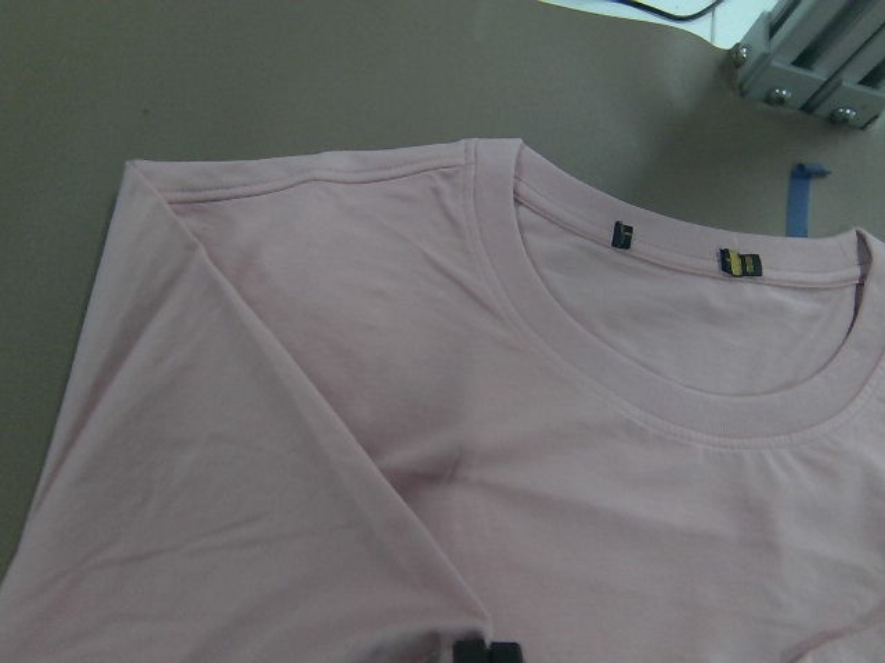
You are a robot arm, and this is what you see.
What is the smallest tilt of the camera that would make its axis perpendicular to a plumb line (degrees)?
67
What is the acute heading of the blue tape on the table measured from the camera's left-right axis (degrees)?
63
